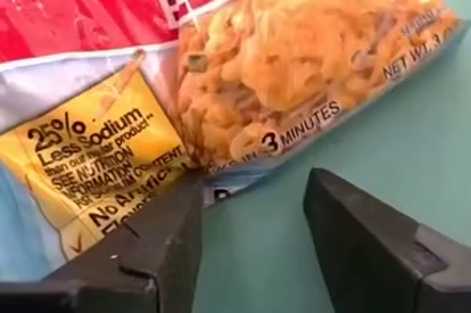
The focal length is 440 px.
the multicoloured Maruchan noodle packet at column 143, row 28 height off gripper centerline, wrist view = 1.6 in up.
the multicoloured Maruchan noodle packet at column 143, row 28 offset from gripper (L/R) = 1.2 in left.
